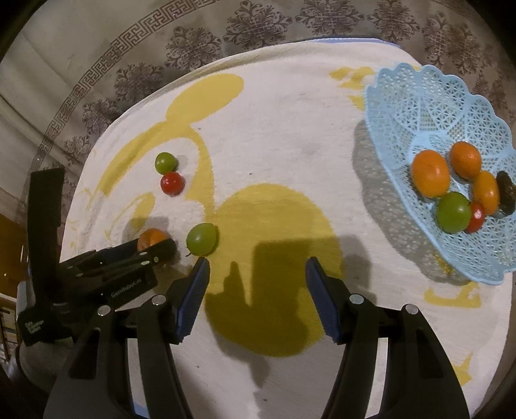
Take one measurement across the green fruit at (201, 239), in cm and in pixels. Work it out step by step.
Actual size ≈ 2.9 cm
Edge pixels: (186, 239), (217, 239)
Size in pixels = 217 − 186 = 31 px
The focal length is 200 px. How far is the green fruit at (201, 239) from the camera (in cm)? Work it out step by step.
Distance = focal length × actual size ÷ size in pixels = 200 × 2.9 ÷ 31 = 18.7 cm
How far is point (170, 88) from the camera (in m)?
0.337
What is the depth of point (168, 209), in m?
0.223
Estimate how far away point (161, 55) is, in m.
0.307
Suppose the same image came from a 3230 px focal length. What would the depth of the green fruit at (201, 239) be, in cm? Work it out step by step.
Distance = focal length × actual size ÷ size in pixels = 3230 × 2.9 ÷ 31 = 302.2 cm
